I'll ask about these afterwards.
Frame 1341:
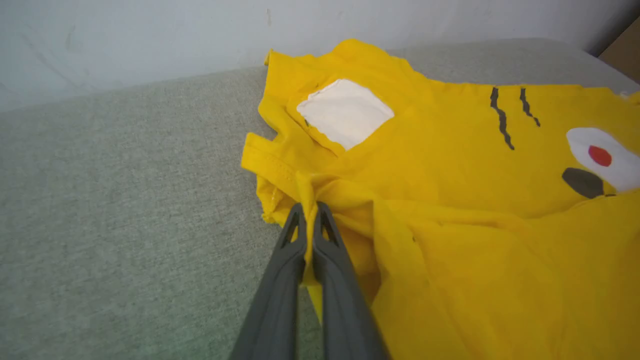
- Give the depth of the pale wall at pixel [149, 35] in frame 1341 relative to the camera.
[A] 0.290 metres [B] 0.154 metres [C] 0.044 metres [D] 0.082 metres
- A
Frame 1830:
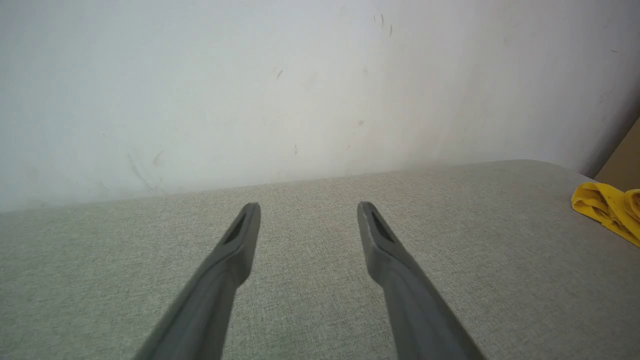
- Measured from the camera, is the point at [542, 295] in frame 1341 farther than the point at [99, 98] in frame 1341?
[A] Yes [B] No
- B
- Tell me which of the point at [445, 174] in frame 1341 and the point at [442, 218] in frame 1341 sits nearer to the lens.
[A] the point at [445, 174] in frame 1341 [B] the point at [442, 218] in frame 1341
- B
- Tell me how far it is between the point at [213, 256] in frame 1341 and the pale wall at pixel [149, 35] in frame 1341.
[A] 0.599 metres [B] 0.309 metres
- B
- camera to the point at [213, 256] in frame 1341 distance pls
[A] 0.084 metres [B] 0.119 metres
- B
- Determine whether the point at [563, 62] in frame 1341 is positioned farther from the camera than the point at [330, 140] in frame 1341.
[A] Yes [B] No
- A
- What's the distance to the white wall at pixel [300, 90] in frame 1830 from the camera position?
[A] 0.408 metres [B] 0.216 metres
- A
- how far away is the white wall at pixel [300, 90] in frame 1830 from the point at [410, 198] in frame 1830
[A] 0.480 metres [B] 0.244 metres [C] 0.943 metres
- B
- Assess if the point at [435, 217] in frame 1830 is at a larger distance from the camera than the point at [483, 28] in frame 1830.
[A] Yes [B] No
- B
